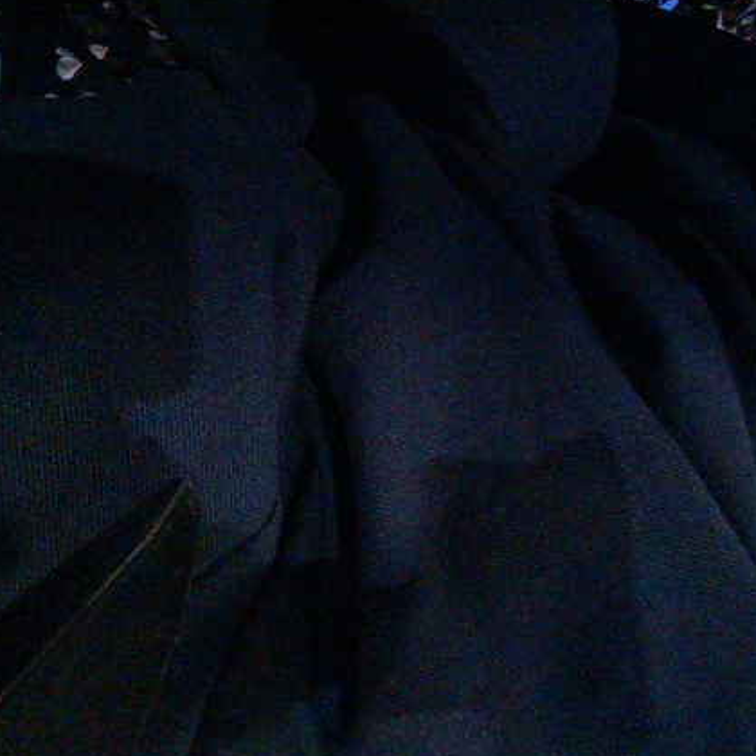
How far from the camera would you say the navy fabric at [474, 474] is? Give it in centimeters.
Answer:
13.5 cm
